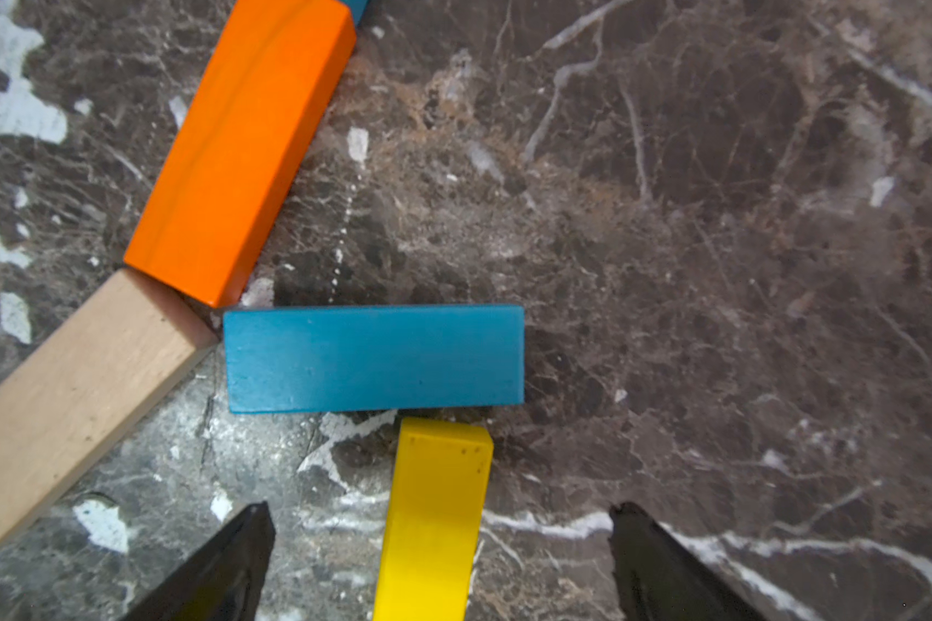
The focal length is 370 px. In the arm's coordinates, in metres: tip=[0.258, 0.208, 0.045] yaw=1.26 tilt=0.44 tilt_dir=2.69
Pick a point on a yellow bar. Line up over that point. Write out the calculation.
Yellow bar: pixel (431, 527)
Spot straight below the gripper: (436, 486)
Error right in the image ≈ -0.001 m
Error up in the image ≈ -0.012 m
Image right, in the arm's axes = (cos(yaw), sin(yaw)) = (cos(1.26), sin(1.26)) = (0.306, 0.952)
Image up, in the arm's axes = (-sin(yaw), cos(yaw)) = (-0.952, 0.306)
Move = error right * image right + error up * image up = -0.001 * (0.306, 0.952) + (-0.012) * (-0.952, 0.306) = (0.011, -0.005) m
New position = tip + move = (0.258, 0.208) + (0.011, -0.005) = (0.269, 0.203) m
Distance to move = sqrt(0.011^2 + (-0.005)^2) = 0.012 m
Lined up to begin with (within 0.02 m)? 0.012 < 0.02, so yes
